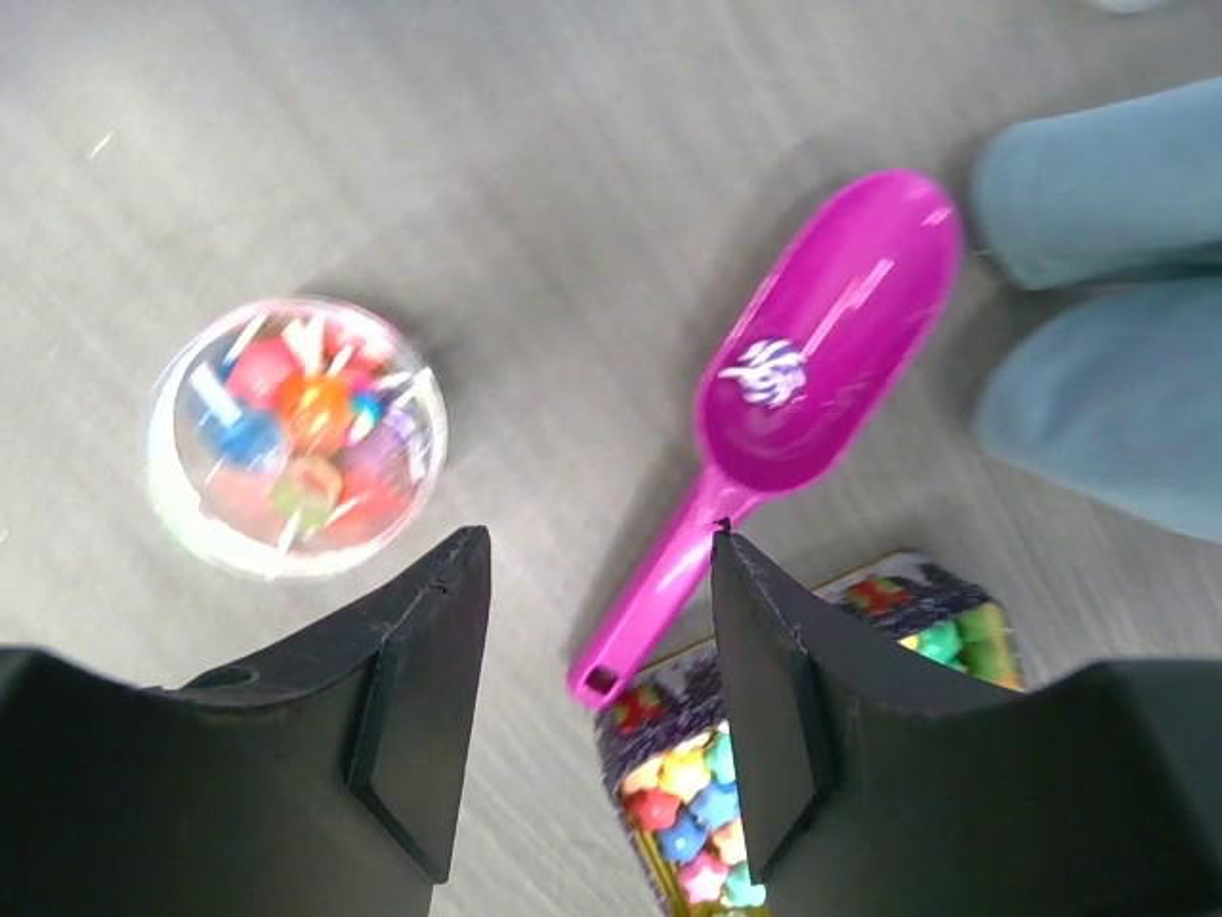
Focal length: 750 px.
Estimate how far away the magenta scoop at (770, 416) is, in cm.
27.4
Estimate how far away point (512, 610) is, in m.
0.309
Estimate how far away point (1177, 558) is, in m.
0.369
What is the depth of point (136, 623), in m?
0.281
